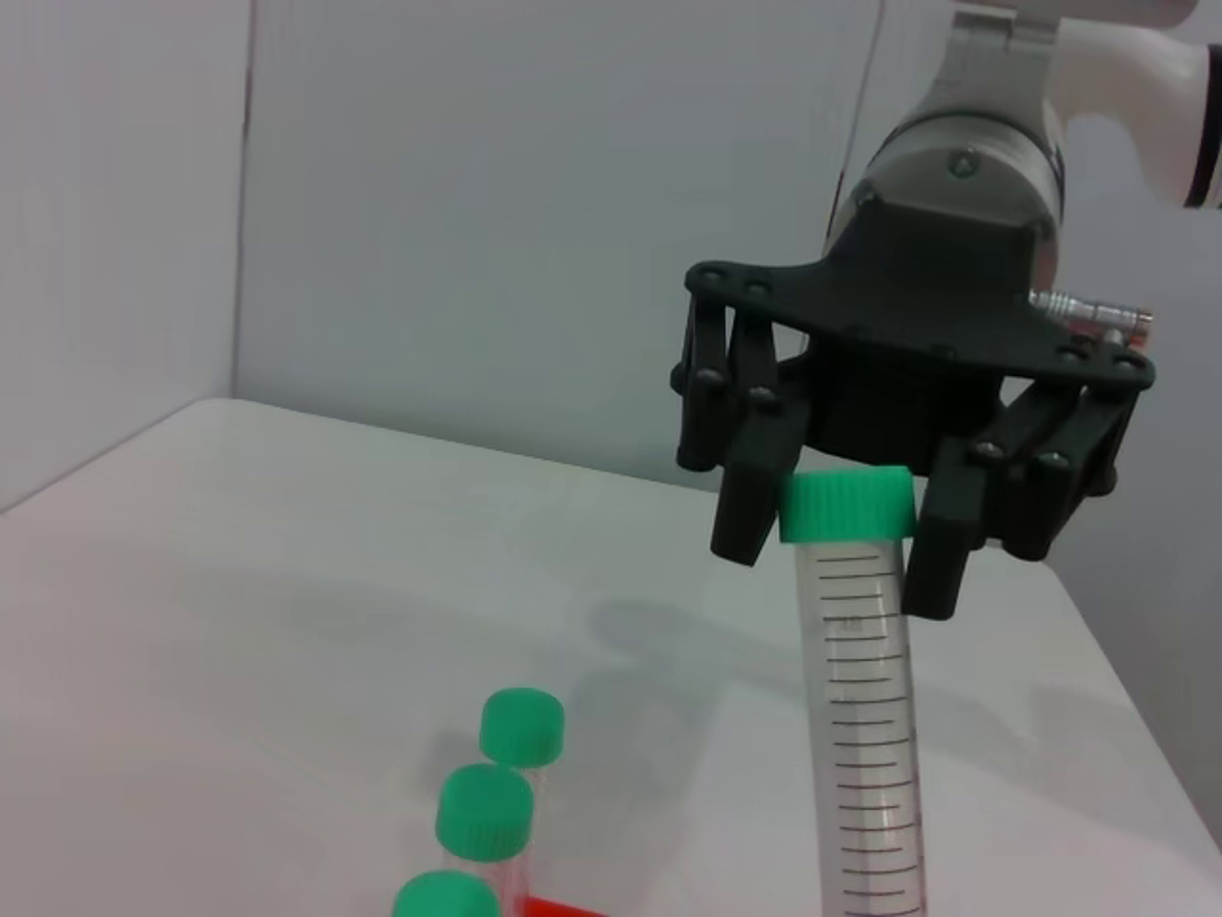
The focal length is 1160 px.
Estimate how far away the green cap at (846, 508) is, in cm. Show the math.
Physical span ≈ 1.4 cm
Edge pixels: (845, 470), (848, 541)
Span in the image = √((848 − 845)² + (541 − 470)²) = 71 px
Distance = focal length × physical span / span in the image = 1160 × 1.4 / 71 = 22.9 cm
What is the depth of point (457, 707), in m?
0.496
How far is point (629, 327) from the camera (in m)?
0.792
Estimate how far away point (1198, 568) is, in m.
0.810
